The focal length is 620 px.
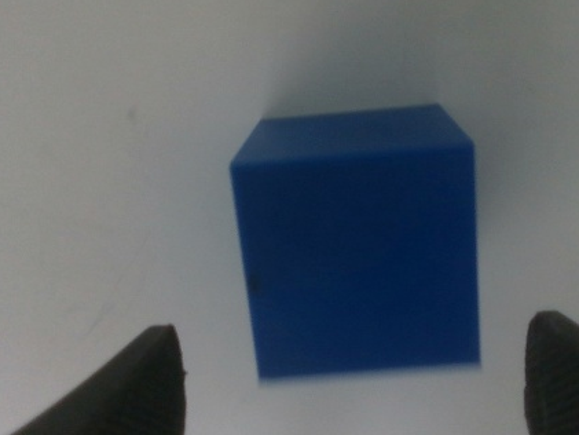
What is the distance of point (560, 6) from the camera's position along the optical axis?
0.160 meters

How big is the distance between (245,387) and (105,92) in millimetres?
99

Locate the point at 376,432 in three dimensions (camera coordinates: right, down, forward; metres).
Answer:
(0.028, 0.070, 0.203)

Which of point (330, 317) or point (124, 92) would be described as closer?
point (330, 317)

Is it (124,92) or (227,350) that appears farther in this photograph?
(227,350)

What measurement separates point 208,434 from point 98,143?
9.9 centimetres

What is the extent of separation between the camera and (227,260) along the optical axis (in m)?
0.190

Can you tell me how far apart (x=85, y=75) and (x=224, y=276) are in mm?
69

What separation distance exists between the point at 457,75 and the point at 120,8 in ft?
0.302

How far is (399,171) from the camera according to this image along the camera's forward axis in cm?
12.9

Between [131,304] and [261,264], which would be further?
[131,304]

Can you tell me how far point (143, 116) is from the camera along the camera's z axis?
17.8 cm

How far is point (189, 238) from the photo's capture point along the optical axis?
0.618 ft

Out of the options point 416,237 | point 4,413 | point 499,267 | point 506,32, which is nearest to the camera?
point 416,237

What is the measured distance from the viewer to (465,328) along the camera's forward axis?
0.139m

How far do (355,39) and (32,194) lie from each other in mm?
103

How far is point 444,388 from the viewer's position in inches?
7.76

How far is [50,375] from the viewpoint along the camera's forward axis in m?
0.204

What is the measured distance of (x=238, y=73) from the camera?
17.2cm

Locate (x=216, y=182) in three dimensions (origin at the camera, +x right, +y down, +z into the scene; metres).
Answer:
(-0.021, -0.010, 0.182)

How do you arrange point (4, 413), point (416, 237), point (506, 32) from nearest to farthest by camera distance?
point (416, 237) → point (506, 32) → point (4, 413)

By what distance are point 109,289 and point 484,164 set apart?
118mm

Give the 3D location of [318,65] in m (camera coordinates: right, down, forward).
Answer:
(0.008, -0.042, 0.170)
